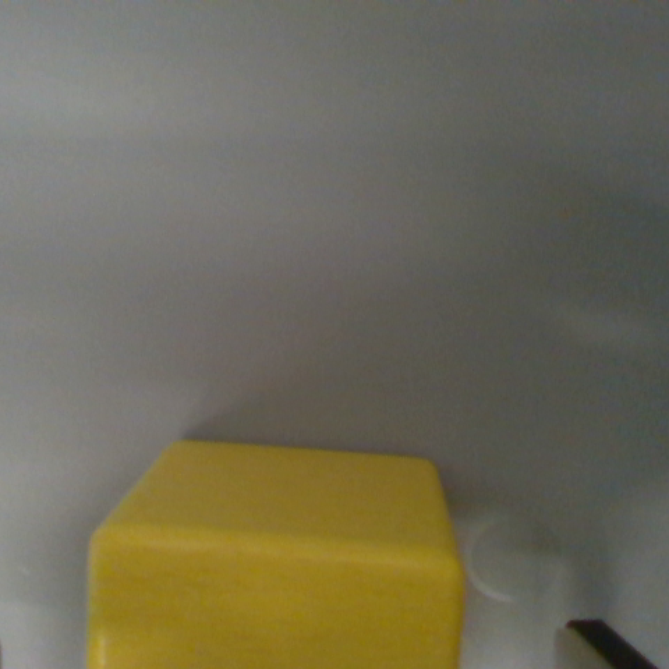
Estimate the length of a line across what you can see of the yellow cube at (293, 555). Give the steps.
Actual size ~ 4.2 cm
Edge pixels: (91, 555), (456, 555)
Size in pixels = 456 - 91 = 365 px
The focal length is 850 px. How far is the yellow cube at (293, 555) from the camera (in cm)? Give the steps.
Depth = focal length * actual size / size in pixels = 850 * 4.2 / 365 = 9.8 cm
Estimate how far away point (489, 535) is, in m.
0.138
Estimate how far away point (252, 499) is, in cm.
11.1
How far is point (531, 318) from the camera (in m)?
0.132
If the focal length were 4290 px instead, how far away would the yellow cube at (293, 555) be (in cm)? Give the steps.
Depth = focal length * actual size / size in pixels = 4290 * 4.2 / 365 = 49.4 cm
